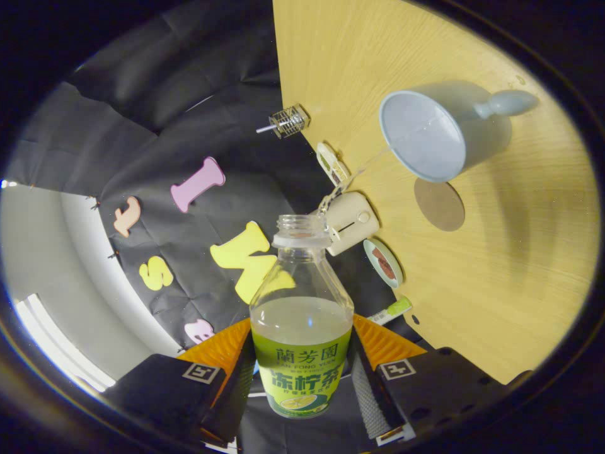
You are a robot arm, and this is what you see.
Input: Report the depth value at the surface at (351,111).
Output: around 353 millimeters
Input: Can you estimate how far the surface at (190,309) is from the surface at (188,149)?
Output: around 961 millimeters
Input: Which object lies further away from the lens, the surface at (188,149) or the surface at (186,306)?
Output: the surface at (186,306)
Input: Give the range difference of the surface at (190,309) relative to the surface at (175,166).
Output: around 157 millimeters
Input: Report the depth value at the surface at (320,369).
Output: around 90 millimeters
Input: The surface at (279,299) — depth?
Output: around 101 millimeters
Input: How far do you reckon the surface at (351,111) is from the surface at (175,166)?
Output: around 811 millimeters
